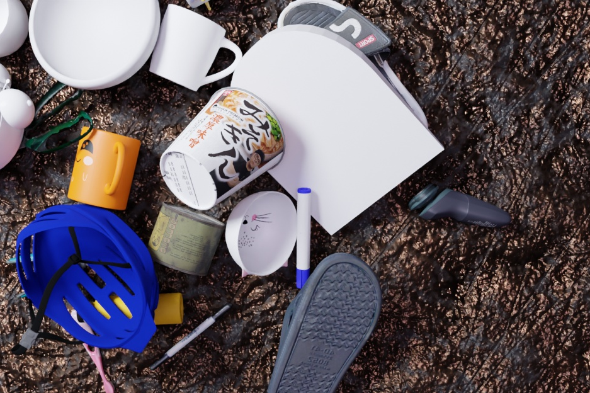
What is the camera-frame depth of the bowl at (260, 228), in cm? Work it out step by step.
Opposite edges: (260, 191), (260, 275)
Physical size across the line of sight ≈ 11.4 cm
Size in the image = 275 − 191 = 84 px
Focal length ≈ 580 px
Distance = focal length × physical size / size in the image = 580 × 11.4 / 84 = 78.7 cm
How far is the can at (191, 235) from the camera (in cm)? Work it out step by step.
Opposite edges: (153, 228), (215, 251)
Physical size across the line of sight ≈ 9.0 cm
Size in the image = √((215 − 153)² + (251 − 228)²) = 66 px
Distance = focal length × physical size / size in the image = 580 × 9.0 / 66 = 79.1 cm
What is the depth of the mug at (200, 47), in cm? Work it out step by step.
Opposite edges: (160, 27), (239, 62)
Physical size across the line of sight ≈ 11.4 cm
Size in the image = √((239 − 160)² + (62 − 27)²) = 86 px
Distance = focal length × physical size / size in the image = 580 × 11.4 / 86 = 76.9 cm
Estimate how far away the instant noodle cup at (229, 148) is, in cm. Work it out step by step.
Opposite edges: (177, 198), (268, 106)
Physical size across the line of sight ≈ 16.1 cm
Size in the image = √((268 − 177)² + (198 − 106)²) = 129 px
Distance = focal length × physical size / size in the image = 580 × 16.1 / 129 = 72.4 cm
